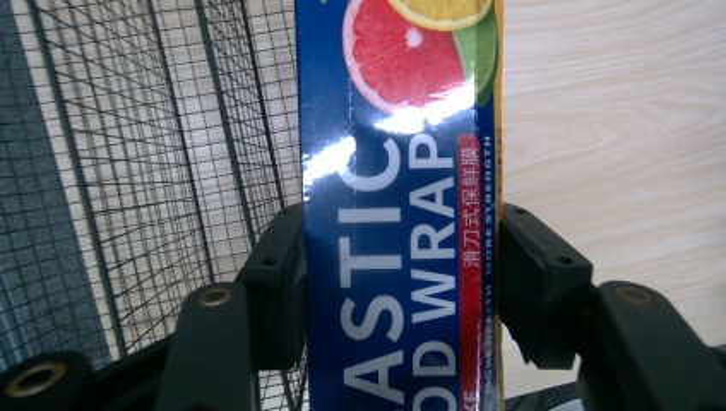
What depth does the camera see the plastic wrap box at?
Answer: 8.1 cm
